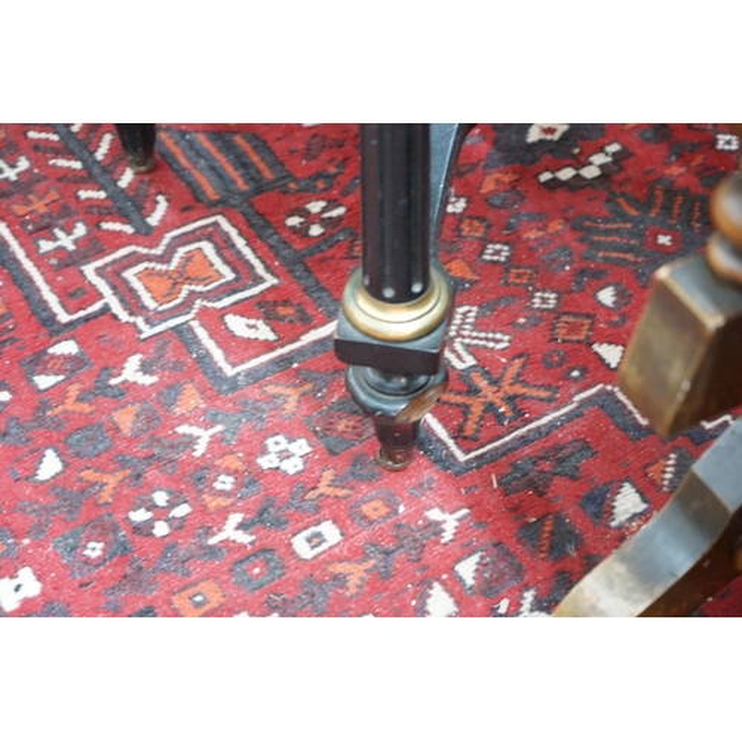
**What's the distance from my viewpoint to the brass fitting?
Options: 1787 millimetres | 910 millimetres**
910 millimetres

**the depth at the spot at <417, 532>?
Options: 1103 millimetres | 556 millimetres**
1103 millimetres

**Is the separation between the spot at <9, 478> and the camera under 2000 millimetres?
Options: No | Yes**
Yes

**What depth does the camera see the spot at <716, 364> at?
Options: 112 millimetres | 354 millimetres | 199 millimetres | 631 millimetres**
631 millimetres

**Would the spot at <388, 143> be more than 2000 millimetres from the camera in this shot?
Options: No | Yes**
No

